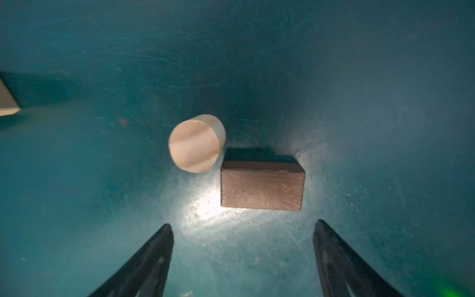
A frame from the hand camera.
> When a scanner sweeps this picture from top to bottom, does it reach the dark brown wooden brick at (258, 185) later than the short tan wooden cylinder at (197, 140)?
Yes
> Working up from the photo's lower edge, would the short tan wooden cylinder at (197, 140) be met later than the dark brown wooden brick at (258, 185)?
Yes
